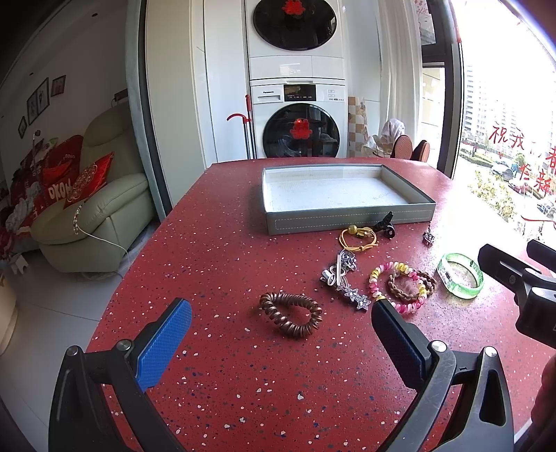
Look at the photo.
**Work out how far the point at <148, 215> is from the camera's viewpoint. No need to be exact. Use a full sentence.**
Judging by eye, the point at <148, 215> is 1130 millimeters from the camera.

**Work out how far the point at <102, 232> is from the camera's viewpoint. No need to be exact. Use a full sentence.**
Judging by eye, the point at <102, 232> is 737 millimeters from the camera.

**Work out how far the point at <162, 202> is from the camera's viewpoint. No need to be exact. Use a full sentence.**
Judging by eye, the point at <162, 202> is 1132 millimeters from the camera.

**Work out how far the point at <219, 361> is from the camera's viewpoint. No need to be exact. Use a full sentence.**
Judging by eye, the point at <219, 361> is 158 millimeters from the camera.

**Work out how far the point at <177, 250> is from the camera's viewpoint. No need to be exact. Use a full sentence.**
Judging by eye, the point at <177, 250> is 292 millimeters from the camera.

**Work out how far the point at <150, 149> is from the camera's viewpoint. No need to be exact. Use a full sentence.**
Judging by eye, the point at <150, 149> is 943 millimeters from the camera.

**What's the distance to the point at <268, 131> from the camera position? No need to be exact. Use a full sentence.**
Relative to the camera, the point at <268, 131> sits at a depth of 1215 millimeters.

